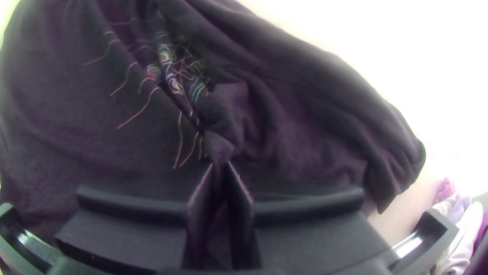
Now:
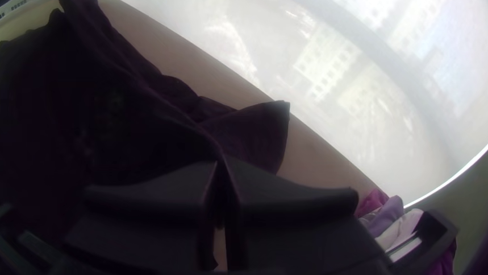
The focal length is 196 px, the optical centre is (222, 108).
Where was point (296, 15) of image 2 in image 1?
out of view
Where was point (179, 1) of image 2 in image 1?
out of view
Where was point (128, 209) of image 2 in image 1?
on the gripper
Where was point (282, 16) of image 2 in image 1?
out of view
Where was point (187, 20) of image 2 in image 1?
out of view
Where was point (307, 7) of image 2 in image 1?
out of view
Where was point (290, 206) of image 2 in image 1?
on the gripper
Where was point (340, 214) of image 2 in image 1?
on the gripper
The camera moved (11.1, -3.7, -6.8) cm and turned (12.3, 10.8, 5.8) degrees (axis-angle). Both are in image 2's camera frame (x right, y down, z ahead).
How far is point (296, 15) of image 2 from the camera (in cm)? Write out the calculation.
In image 1: out of view, so can't triangulate
Estimated depth ≈ 46.3 cm
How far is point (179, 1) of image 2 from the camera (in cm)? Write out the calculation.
In image 1: out of view, so can't triangulate
Estimated depth ≈ 63.4 cm
